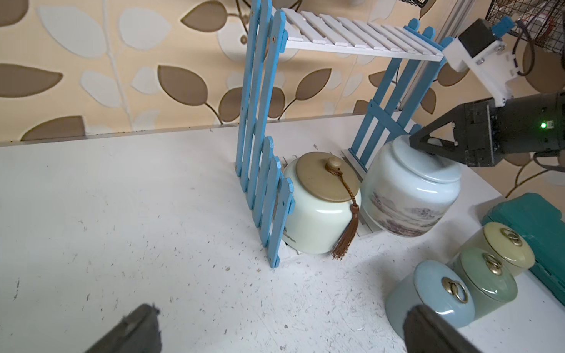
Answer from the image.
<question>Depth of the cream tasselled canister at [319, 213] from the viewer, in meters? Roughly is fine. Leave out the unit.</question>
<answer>0.35</answer>
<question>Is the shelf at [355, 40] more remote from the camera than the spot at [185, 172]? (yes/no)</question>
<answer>no</answer>
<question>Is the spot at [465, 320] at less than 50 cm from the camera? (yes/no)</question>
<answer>yes</answer>
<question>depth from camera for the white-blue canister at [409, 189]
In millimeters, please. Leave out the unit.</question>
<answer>345</answer>
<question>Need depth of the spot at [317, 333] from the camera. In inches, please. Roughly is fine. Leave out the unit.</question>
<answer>14</answer>
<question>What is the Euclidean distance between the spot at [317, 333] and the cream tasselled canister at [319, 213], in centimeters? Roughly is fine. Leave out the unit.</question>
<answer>15</answer>
